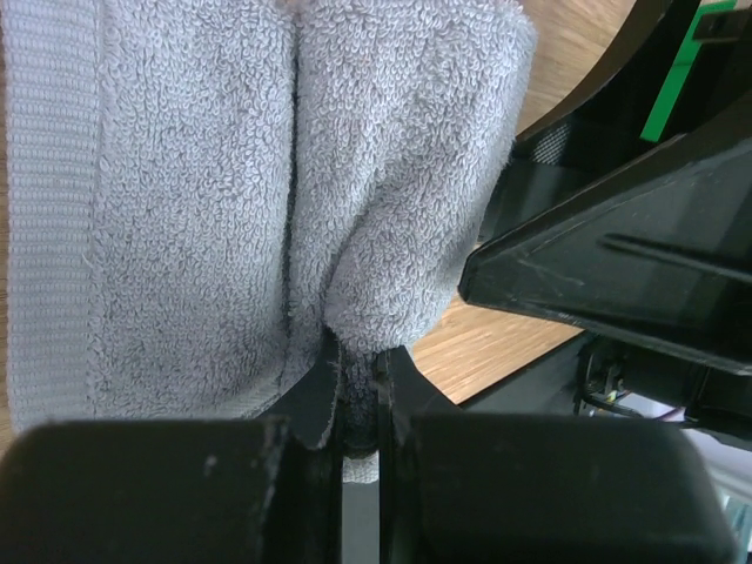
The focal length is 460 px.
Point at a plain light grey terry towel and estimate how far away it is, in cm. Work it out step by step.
Location: (173, 293)
Edge pixels: (11, 221), (478, 221)
Apparent size = 478 − 11 = 467 px
Real size ≈ 10.7 cm
Depth = focal length × real size ÷ apparent size = 460 × 10.7 ÷ 467 = 10.5 cm
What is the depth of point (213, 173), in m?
0.110
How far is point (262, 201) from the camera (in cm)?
12.0
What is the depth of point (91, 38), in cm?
8.8
